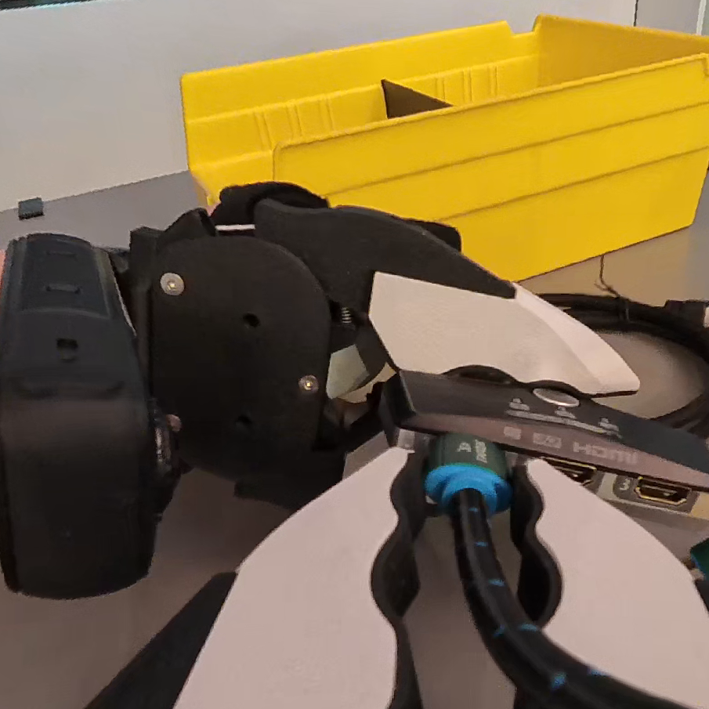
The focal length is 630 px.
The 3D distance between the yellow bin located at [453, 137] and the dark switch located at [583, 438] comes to 21.9 centimetres.
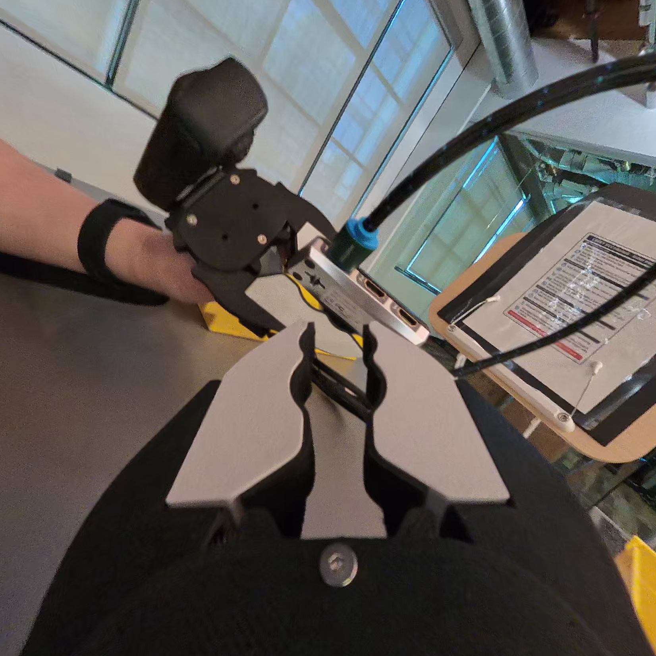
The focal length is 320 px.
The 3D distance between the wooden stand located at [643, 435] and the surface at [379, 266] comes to 370.5 centimetres.
